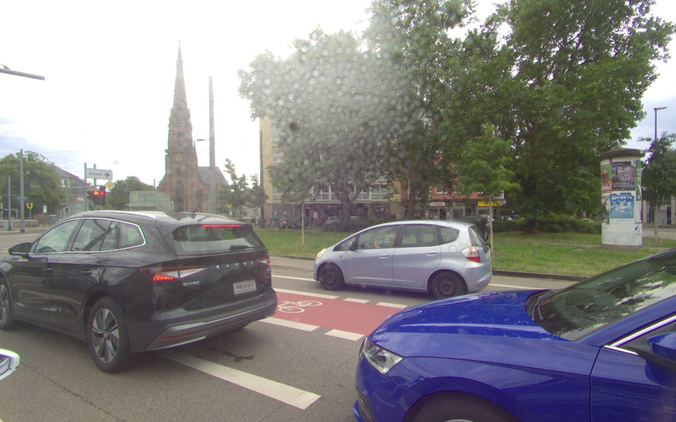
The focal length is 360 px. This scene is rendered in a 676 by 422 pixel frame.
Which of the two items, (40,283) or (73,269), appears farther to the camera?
(40,283)

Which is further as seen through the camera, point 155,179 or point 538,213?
point 155,179

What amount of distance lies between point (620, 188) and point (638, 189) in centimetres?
66

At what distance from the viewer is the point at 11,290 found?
4807mm

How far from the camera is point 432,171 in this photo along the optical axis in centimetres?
3190

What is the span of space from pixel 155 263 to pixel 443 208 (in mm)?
51138

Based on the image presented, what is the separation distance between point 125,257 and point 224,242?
3.14 feet

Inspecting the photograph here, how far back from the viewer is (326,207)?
51202mm

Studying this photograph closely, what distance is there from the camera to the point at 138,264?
3.35m

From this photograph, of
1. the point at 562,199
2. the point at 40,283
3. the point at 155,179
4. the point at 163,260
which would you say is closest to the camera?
the point at 163,260

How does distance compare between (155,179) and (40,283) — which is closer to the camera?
(40,283)

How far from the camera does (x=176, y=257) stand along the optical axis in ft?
11.1

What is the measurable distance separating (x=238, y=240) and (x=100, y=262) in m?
1.45

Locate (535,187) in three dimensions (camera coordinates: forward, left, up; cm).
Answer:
(2698, -1488, 170)

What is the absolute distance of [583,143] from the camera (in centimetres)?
2131

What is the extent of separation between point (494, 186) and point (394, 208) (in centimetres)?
3847

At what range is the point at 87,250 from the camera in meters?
3.85

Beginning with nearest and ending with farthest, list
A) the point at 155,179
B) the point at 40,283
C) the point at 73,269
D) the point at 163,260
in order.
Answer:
the point at 163,260, the point at 73,269, the point at 40,283, the point at 155,179

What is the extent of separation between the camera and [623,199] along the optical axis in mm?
14971

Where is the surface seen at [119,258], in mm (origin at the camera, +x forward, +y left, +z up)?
(3553, 2203, -454)

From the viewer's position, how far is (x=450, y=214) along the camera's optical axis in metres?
51.6

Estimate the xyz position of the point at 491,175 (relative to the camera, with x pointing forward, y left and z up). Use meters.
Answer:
(13.12, -5.63, 1.26)

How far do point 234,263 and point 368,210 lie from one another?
47.8 m
